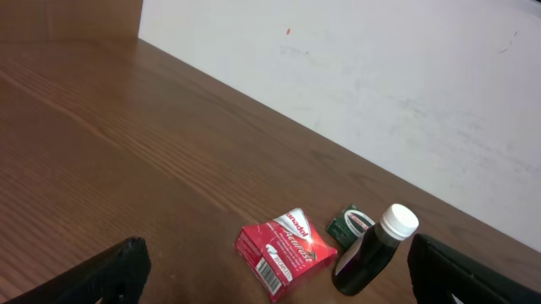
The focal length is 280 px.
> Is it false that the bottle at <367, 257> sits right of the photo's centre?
No
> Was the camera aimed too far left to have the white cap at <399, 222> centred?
Yes
